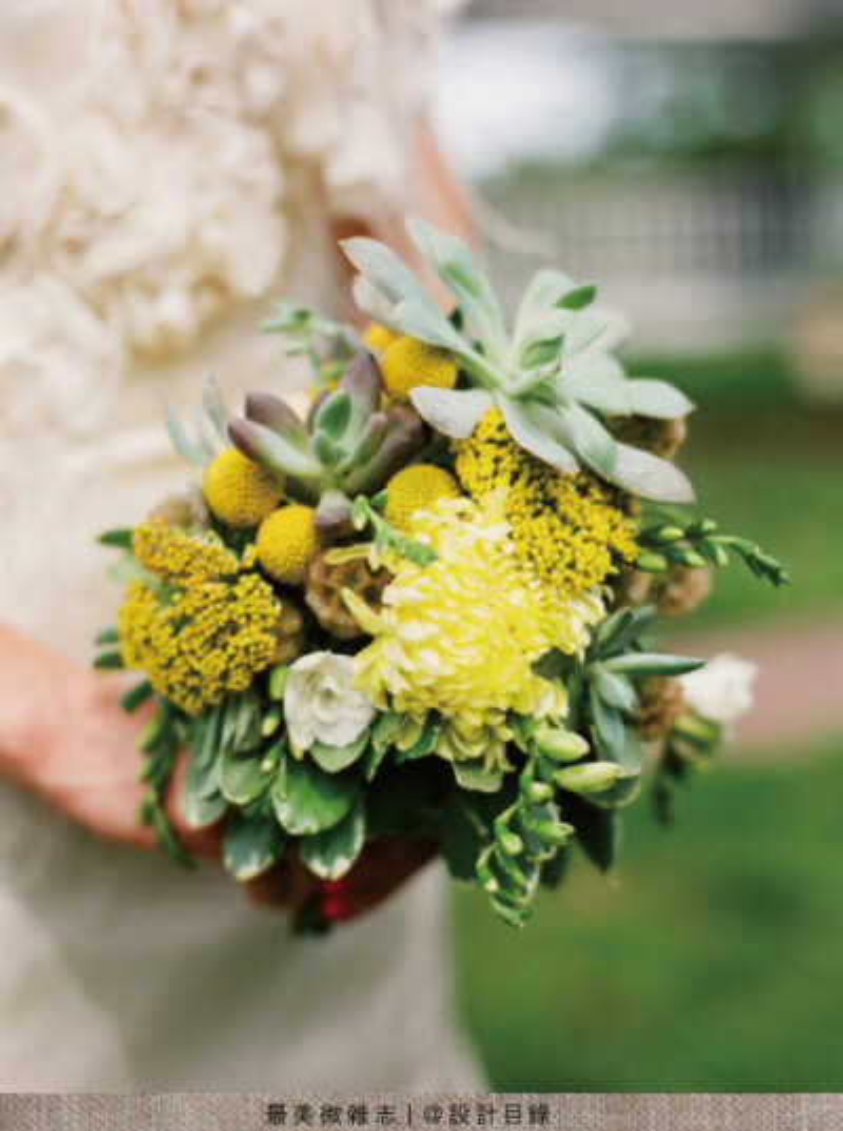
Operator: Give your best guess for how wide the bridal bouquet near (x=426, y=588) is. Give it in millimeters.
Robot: ~232 millimeters.
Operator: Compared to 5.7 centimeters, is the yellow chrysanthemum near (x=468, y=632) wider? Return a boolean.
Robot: True
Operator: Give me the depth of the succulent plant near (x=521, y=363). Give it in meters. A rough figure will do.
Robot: ~0.73 meters.
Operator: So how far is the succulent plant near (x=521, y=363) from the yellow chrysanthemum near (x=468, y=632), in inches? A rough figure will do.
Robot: ~4 inches.
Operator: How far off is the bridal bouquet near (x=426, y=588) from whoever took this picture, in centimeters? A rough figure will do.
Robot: ~69 centimeters.
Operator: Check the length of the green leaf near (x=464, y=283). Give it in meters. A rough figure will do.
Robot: ~0.06 meters.
